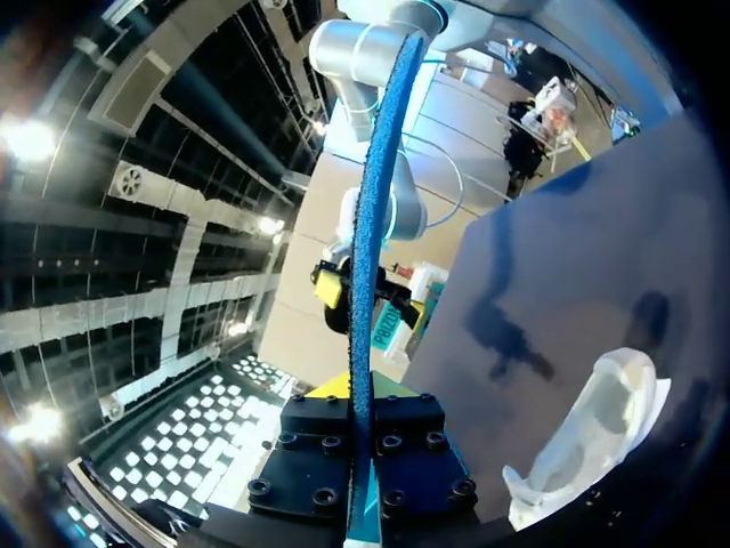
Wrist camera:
the insole at 365,263 z distance from camera	0.07 metres
the spot at 507,360 / the insole at 365,263 distance	0.46 metres
farther from viewpoint the spot at 507,360 vs the spot at 227,118	the spot at 227,118
farther item, the spot at 191,292 vs the spot at 319,309	the spot at 191,292
